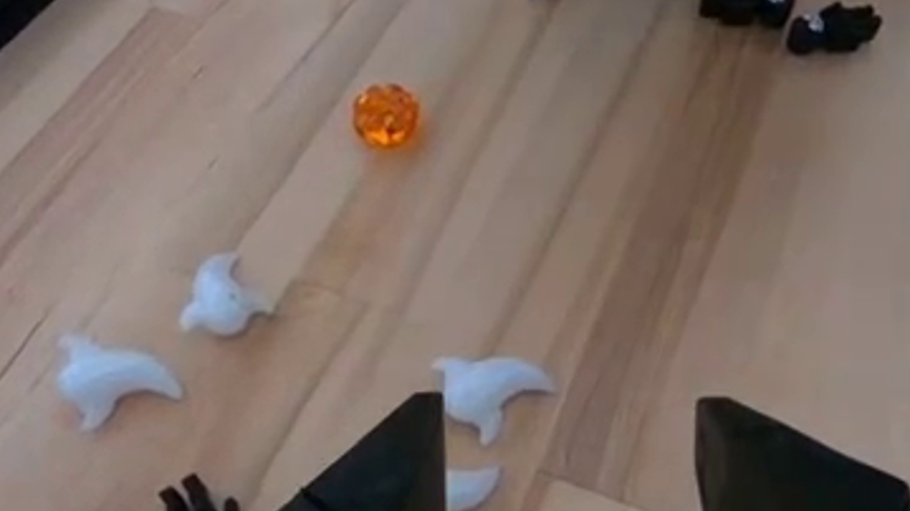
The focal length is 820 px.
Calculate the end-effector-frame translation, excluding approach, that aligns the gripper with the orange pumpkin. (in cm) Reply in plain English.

6.0 cm to the left and 1.9 cm up should do it.

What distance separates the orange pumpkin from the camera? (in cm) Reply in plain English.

Maybe 27.8 cm.

